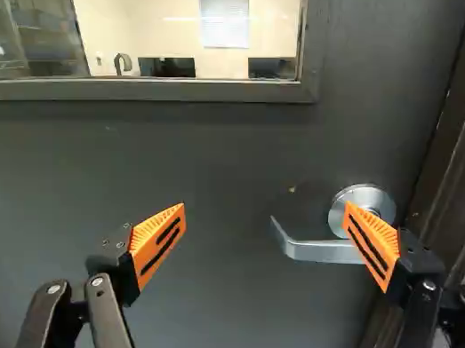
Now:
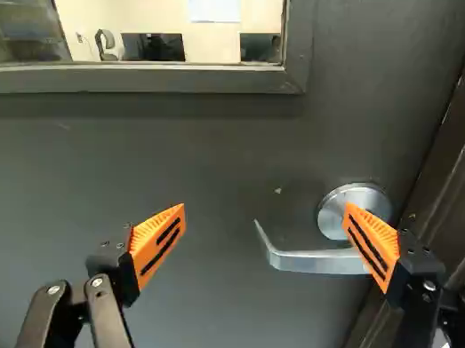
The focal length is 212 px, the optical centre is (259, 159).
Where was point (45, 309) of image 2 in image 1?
on the gripper
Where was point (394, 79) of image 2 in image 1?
[392, 91]
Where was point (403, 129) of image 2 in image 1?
[401, 134]
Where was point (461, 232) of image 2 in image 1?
[458, 225]
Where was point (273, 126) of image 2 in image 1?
[287, 131]
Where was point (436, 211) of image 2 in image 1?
[434, 208]
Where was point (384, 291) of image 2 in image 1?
on the gripper
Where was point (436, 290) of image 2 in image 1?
on the gripper
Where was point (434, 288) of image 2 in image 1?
on the gripper
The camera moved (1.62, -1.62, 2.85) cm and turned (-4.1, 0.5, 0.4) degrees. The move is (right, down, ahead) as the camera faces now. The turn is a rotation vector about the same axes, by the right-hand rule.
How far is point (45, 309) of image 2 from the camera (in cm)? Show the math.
In image 1: it moves with the camera, so can't triangulate
Estimated depth ≈ 8.8 cm
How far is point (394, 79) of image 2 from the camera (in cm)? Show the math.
In image 1: (392, 91)
Lens distortion: small
Without the rotation = (392, 91) rotated by (4.1, -0.5, -0.4) degrees = (392, 73)
Disparity in y = 73 - 79 = -6 px, too small to triangulate
Estimated depth ≈ 19.4 cm
